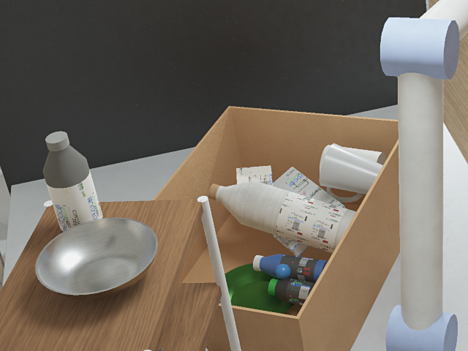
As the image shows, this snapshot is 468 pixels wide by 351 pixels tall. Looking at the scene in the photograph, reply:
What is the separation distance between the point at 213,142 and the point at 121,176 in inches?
15.64

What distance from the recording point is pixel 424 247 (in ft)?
5.595

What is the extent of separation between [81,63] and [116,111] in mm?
146

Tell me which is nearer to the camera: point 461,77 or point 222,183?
point 222,183

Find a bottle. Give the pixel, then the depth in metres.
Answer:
(295, 264), 2.111 metres

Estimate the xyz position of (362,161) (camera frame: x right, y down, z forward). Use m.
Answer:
(0.242, -0.027, 2.094)

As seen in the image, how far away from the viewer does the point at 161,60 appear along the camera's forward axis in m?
2.537

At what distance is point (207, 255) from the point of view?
7.513ft

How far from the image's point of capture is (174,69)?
2.554 metres

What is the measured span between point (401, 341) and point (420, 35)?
0.498m

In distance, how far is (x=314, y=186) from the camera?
2210mm

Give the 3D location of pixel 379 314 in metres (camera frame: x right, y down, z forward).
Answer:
(0.270, 0.256, 2.057)

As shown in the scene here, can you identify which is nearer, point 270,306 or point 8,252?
point 270,306

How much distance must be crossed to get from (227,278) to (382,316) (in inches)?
12.72

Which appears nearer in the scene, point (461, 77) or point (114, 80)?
point (114, 80)

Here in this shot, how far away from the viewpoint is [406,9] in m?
2.546

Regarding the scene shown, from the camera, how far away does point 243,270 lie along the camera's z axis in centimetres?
220.0

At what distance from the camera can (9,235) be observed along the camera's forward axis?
8.144ft
